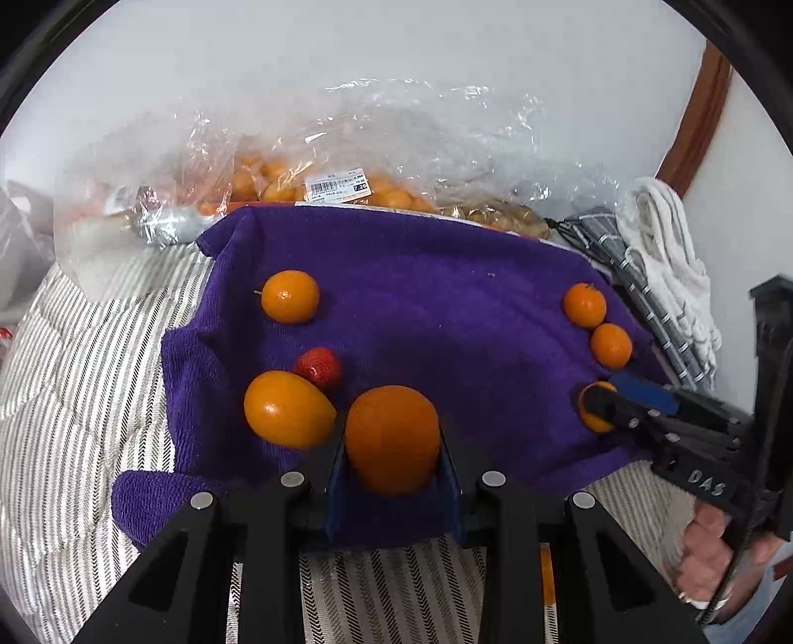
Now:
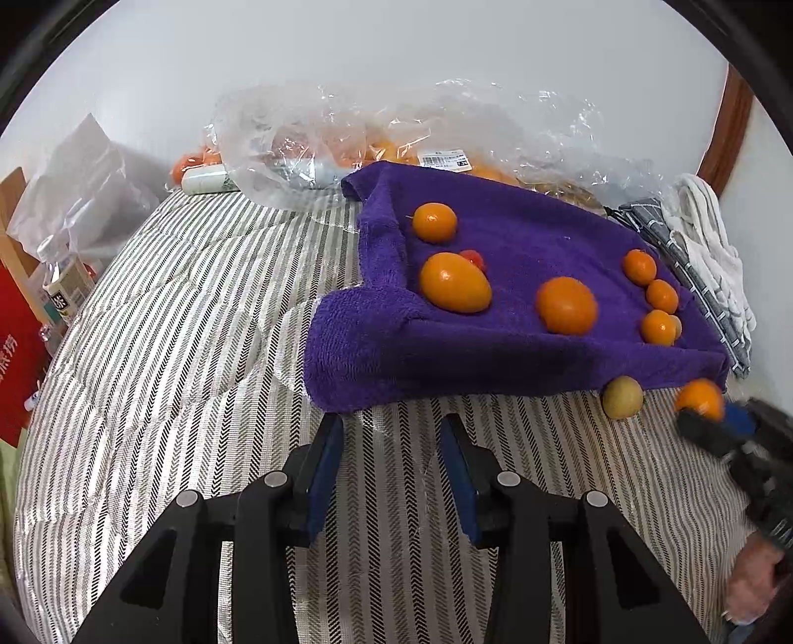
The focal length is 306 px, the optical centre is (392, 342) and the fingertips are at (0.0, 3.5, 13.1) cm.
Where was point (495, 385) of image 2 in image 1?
[331, 551]
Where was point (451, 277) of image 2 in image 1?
[278, 409]
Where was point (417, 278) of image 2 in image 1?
[241, 406]
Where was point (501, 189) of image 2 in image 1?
[400, 223]
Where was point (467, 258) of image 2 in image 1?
[305, 370]
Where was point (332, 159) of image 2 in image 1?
[194, 209]
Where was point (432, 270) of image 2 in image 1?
[256, 400]
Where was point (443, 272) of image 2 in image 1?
[268, 403]
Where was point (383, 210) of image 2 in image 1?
[201, 313]
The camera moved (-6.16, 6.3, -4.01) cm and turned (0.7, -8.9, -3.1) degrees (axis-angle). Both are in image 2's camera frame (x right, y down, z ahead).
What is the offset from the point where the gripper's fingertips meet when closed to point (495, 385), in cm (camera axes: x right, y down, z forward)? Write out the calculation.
In image 1: (331, 551)
Lens distortion: too large to triangulate
Depth ≈ 14.0 cm
Right of the camera ≈ 4.9 cm
Down from the camera ≈ 2.0 cm
From the fingertips = (right, down, depth) - fingertips = (4.9, 2.0, 14.0) - (0.0, 3.5, 13.1) = (4.9, -1.5, 0.9) cm
Between the fingers? maybe
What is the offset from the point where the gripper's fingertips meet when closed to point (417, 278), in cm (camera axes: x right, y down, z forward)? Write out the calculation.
In image 1: (241, 406)
Lens distortion: too large to triangulate
Depth ≈ 16.8 cm
Right of the camera = (x - centre x) * depth / focal length = (417 - 392) * 16.8 / 306 = 1.4 cm
Down from the camera = (y - centre y) * depth / focal length = (278 - 342) * 16.8 / 306 = -3.5 cm
From the fingertips = (right, down, depth) - fingertips = (1.4, -3.5, 16.8) - (0.0, 3.5, 13.1) = (1.4, -7.0, 3.7) cm
Between the fingers? no
